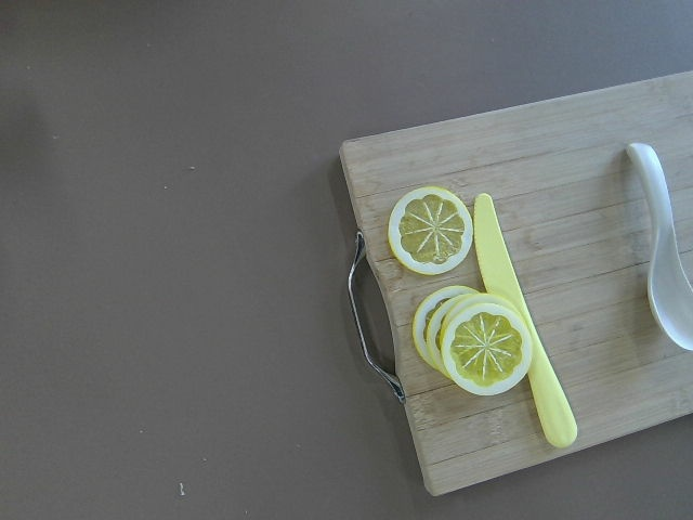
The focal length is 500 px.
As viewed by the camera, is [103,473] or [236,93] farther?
[236,93]

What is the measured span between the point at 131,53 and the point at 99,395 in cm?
22.8

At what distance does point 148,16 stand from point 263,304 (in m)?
0.21

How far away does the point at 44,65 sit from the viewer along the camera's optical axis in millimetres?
335

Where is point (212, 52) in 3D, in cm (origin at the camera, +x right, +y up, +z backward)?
(-9.3, 14.6, -35.0)

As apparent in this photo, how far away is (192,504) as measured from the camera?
0.31 metres

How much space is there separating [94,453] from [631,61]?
0.47 m

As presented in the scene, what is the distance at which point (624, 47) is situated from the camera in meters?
0.39

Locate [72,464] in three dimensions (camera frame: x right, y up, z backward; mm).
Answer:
(-168, -123, -307)

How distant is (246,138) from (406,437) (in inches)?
8.99

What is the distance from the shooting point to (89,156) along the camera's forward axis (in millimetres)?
331

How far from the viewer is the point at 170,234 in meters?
0.33

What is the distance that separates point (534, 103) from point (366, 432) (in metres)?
0.26

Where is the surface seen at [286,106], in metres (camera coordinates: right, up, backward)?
(-0.042, 0.109, -0.352)

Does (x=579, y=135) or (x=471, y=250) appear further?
(x=579, y=135)

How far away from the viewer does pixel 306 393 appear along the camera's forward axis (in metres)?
0.33

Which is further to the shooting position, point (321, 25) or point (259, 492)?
point (321, 25)

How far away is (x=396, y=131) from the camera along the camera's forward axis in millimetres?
341

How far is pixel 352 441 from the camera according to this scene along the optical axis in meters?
0.33

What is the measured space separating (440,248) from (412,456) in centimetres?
13.8

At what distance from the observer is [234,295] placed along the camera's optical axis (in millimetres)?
331
